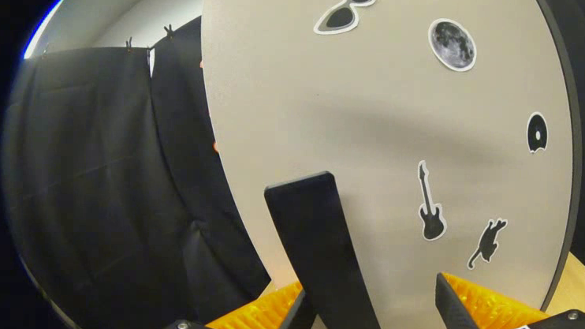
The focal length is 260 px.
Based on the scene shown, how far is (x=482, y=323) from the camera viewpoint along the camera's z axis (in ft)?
0.215

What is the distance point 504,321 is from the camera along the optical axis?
0.059 m

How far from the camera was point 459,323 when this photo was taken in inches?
3.06

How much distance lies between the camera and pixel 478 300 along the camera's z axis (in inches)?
3.28

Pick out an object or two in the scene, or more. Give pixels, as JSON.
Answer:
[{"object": "pale cabinet door", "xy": [363, 106]}, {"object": "cat", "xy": [487, 242]}, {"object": "moon", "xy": [452, 44]}, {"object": "guitar", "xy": [428, 211]}, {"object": "black handle", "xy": [324, 261]}]

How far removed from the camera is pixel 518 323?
0.175ft

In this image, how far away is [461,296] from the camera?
0.094 metres
